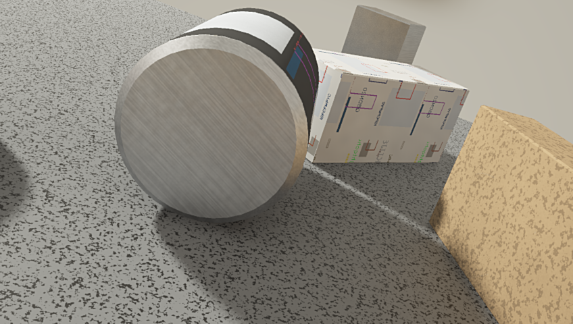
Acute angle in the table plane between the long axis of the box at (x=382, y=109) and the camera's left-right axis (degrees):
35
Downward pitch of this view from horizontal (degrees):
21
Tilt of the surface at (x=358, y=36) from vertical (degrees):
0
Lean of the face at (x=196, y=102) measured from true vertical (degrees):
0
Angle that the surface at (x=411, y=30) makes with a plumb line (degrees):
1
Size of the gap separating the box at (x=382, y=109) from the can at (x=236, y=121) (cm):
0.7
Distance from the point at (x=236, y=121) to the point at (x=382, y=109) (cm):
14.9
